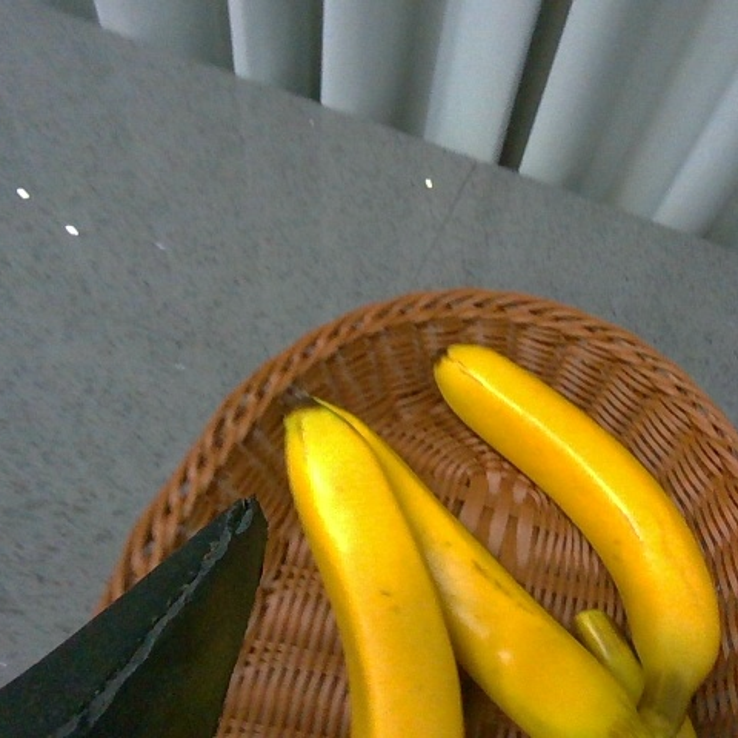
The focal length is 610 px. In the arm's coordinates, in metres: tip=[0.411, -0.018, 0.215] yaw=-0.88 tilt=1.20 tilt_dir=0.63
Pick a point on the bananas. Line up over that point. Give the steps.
Bananas: pixel (566, 463)
Going straight down, the gripper lands at: (396, 685)
Error right in the image ≈ 0.077 m
Error up in the image ≈ 0.104 m
Image right, in the arm's axes = (cos(yaw), sin(yaw)) = (cos(-0.88), sin(-0.88)) = (0.637, -0.771)
Image up, in the arm's axes = (-sin(yaw), cos(yaw)) = (0.771, 0.637)
Move = error right × image right + error up × image up = 0.077 × (0.637, -0.771) + 0.104 × (0.771, 0.637) = (0.129, 0.007) m
New position = tip + move = (0.411, -0.018) + (0.129, 0.007) = (0.540, -0.011) m
Length of the move = √(0.129² + 0.007²) = 0.129 m
Lined up before the move (within 0.02 m)? 0.129 ≥ 0.02, so no
